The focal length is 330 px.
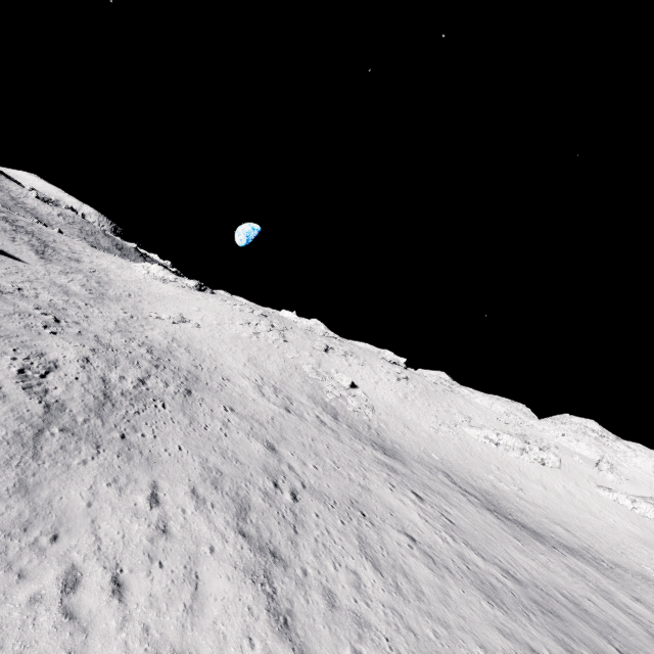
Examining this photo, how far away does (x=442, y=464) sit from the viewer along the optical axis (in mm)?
32625

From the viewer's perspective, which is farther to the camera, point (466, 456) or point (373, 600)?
point (466, 456)

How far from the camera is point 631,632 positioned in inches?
624

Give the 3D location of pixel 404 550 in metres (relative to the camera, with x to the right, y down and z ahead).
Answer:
(3.45, 9.98, 14.62)

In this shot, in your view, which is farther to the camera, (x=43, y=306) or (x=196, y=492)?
(x=43, y=306)

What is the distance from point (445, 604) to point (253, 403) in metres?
16.4

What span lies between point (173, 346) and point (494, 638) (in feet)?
94.2

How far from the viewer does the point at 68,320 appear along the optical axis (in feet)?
77.6

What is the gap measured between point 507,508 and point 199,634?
28.9m

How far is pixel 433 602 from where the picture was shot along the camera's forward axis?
12250 millimetres

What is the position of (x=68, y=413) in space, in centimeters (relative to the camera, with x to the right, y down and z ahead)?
(-1039, 348, 1317)

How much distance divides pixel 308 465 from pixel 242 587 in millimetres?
9049

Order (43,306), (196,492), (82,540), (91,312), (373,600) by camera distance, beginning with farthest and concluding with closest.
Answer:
(91,312) → (43,306) → (196,492) → (373,600) → (82,540)

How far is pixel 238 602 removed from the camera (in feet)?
29.8

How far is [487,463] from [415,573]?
29121 mm

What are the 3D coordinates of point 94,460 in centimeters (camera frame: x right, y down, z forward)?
(-819, 470, 1152)

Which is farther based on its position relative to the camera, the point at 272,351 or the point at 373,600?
the point at 272,351

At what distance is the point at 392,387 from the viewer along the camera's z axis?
47281 millimetres

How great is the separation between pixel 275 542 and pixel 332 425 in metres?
16.6

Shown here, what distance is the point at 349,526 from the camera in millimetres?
14602

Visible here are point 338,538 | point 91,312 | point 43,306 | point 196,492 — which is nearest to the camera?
point 196,492

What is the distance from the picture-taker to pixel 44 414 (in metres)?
12.4

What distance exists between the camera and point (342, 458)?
71.3 feet
